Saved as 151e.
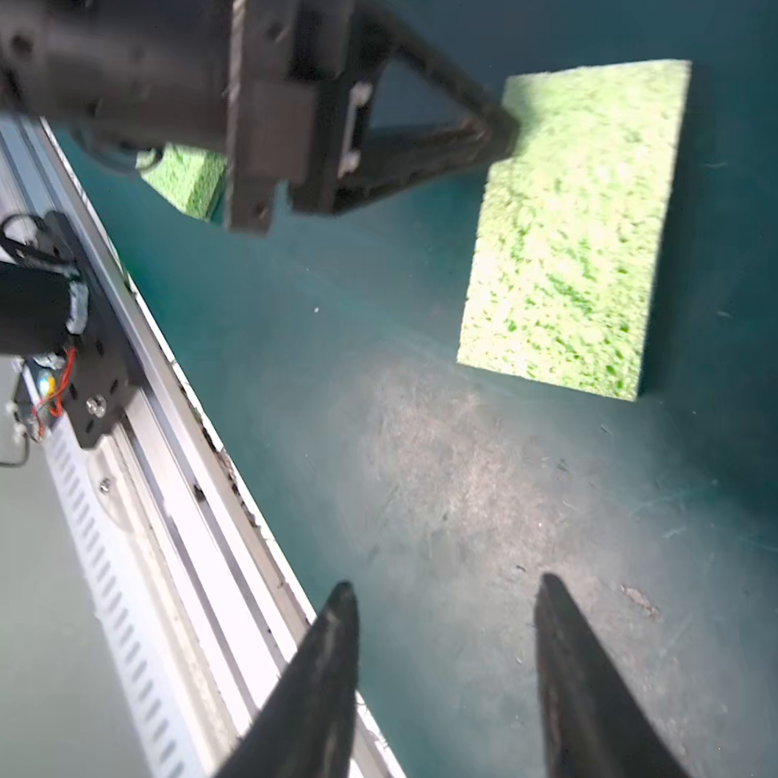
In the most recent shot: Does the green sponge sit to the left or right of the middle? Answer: Right
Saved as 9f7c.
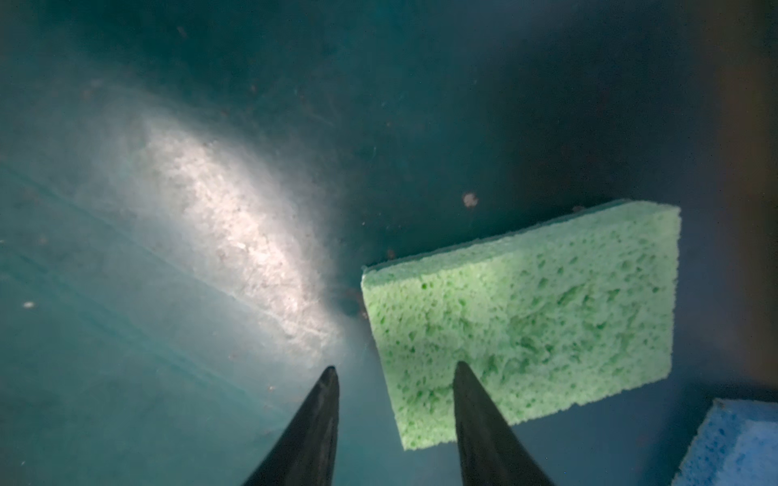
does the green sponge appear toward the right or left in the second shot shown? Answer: Right
